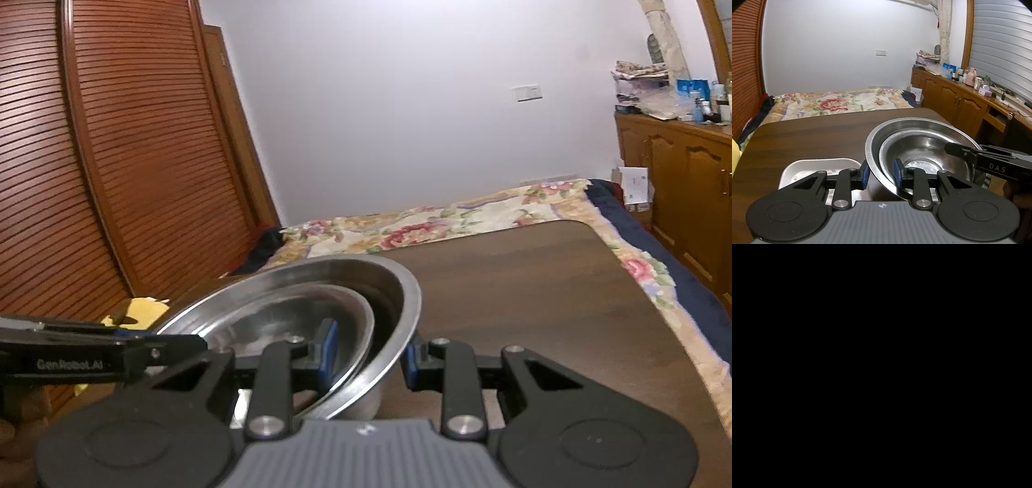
Please verify whether the lens is less than 0.1 m from the dark table near (x=807, y=137).
Options: Yes | No
No
When you look at this picture and think about how far things are from the camera, which would you say is nearer, the small bowl near (x=919, y=148) or the surface at (x=901, y=106)?
Options: the surface at (x=901, y=106) | the small bowl near (x=919, y=148)
the small bowl near (x=919, y=148)
Tell me the distance from the viewpoint to the large bowl near (x=900, y=124).
Options: 0.387 m | 0.219 m | 0.124 m | 0.070 m
0.219 m
Quick check: how far is the large bowl near (x=900, y=124) from the small bowl near (x=919, y=148)?
Options: 0.094 m | 0.177 m | 0.333 m | 0.050 m
0.050 m
How far back from the surface at (x=772, y=147) is the surface at (x=824, y=111) along the optical axis?
Options: 0.452 m | 0.738 m | 1.206 m | 0.277 m
0.738 m
From where this photo was taken, how far away is the surface at (x=926, y=53)?
Options: 0.617 m | 3.375 m | 1.915 m | 1.087 m
1.915 m
Does the surface at (x=842, y=56) lie farther from the camera than the surface at (x=904, y=96)?
Options: No | Yes
Yes
So how far is the dark table near (x=807, y=137) from the surface at (x=842, y=56)?
Options: 1.852 m | 3.227 m
1.852 m
